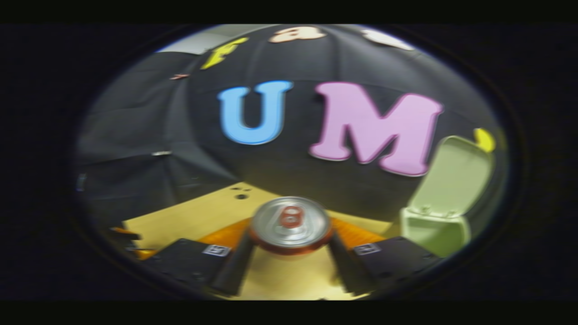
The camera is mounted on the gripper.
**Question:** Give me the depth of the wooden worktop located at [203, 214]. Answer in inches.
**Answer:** 19.6 in

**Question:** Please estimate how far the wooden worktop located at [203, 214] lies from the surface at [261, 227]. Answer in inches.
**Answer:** 22.1 in

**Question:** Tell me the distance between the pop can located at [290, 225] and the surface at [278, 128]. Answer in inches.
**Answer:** 16.1 in

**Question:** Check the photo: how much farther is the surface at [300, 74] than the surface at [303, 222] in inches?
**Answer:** 7.9 in

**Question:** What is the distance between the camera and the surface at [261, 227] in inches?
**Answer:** 4.1 in

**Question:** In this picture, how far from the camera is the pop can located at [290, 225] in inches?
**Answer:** 4.2 in

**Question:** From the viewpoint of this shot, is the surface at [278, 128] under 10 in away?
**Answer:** no

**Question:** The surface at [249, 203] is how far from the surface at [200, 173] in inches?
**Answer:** 15.9 in

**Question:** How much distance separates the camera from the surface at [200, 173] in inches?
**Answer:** 27.7 in

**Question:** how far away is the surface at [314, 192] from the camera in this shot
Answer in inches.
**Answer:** 20.8 in

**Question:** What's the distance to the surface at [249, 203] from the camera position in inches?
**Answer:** 24.0 in

